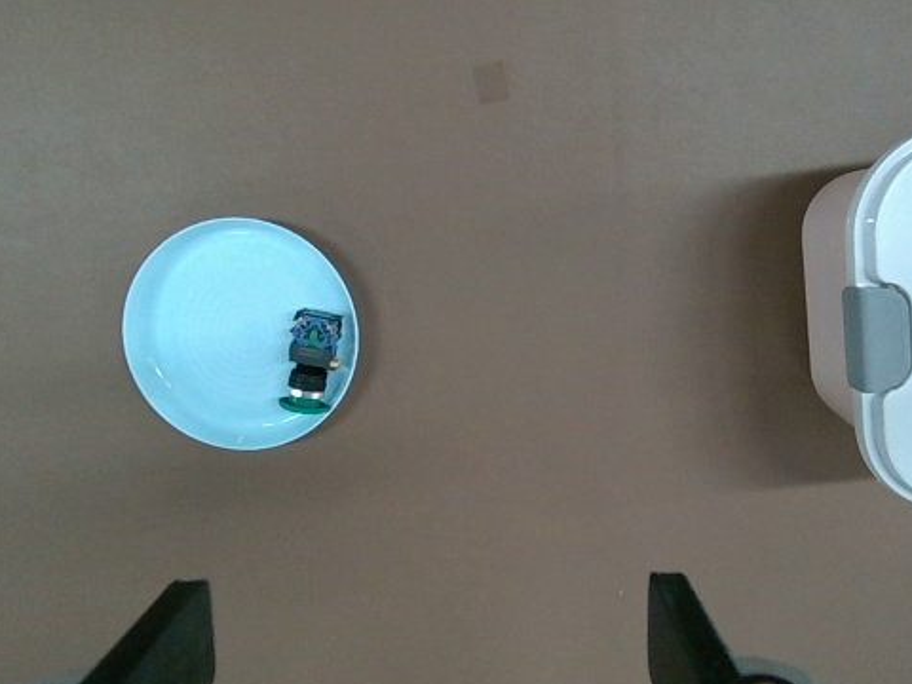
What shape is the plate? Round
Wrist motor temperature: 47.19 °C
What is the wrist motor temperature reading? 47.19 °C
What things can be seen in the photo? A light blue plate with a small dark electronic part on it, part of a white and pink container with a grey latch, and two dark gripper fingers on a brown surface.
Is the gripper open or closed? Open
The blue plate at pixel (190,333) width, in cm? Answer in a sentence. The real width of the blue plate at pixel (190,333) is roughly 18.6 cm.
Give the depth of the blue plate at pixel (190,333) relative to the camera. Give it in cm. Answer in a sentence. The picture puts the blue plate at pixel (190,333) at a depth of 58.8 cm.
